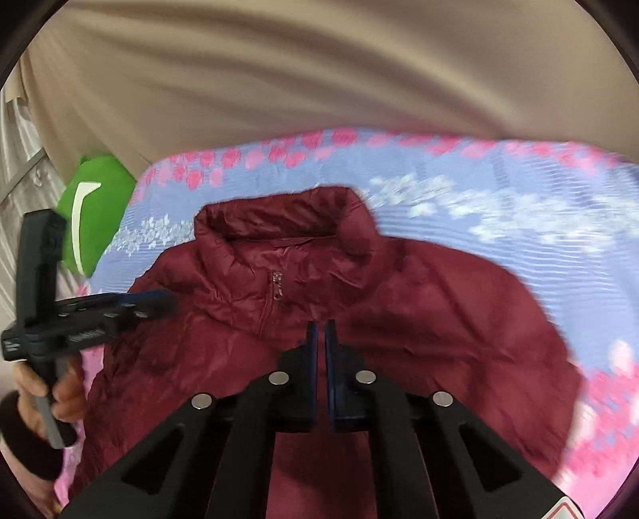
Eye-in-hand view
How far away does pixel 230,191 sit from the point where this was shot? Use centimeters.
36.3cm.
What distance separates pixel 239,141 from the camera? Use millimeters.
349mm.
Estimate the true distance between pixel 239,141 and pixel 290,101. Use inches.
5.0in.
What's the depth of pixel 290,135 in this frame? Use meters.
0.329m.
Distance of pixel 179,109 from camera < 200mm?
No.
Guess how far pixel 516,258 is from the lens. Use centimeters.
17.1cm.
